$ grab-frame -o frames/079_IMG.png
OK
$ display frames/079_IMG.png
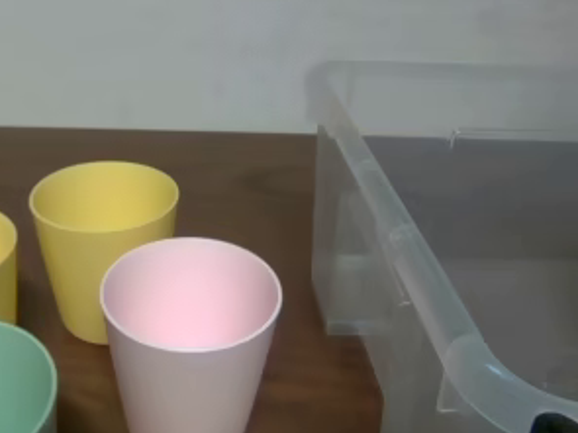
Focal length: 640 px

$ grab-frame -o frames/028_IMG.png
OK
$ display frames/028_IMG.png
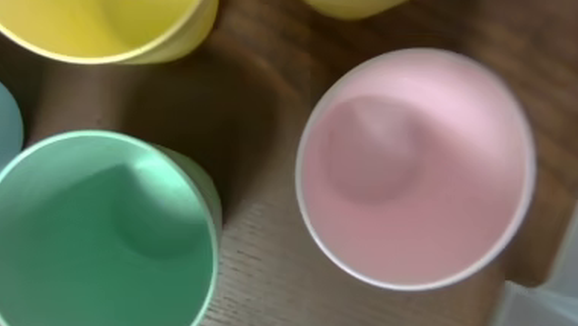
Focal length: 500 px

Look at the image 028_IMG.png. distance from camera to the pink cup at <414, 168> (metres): 0.239
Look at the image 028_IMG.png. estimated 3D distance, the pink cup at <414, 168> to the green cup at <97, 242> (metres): 0.150
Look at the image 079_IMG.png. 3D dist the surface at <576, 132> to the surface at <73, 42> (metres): 0.396
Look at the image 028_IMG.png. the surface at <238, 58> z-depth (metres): 0.235
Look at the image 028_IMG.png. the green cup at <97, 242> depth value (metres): 0.220
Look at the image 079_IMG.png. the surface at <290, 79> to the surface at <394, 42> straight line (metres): 0.095
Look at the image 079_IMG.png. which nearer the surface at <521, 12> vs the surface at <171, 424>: surface at <171, 424>
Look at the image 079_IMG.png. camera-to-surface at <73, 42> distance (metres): 0.538
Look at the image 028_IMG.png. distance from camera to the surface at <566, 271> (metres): 0.244
